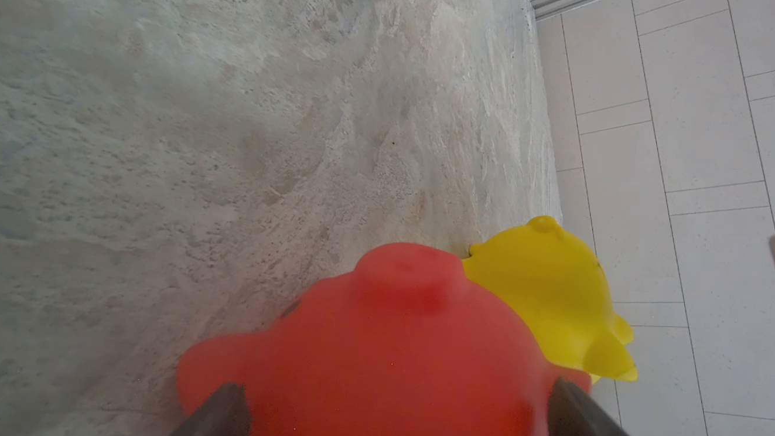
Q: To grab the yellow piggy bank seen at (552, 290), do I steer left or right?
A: right
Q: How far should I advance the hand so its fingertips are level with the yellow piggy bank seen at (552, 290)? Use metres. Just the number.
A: 0.138
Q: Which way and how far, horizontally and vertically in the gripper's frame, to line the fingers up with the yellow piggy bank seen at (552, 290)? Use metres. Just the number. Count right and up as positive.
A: 0.104, -0.096
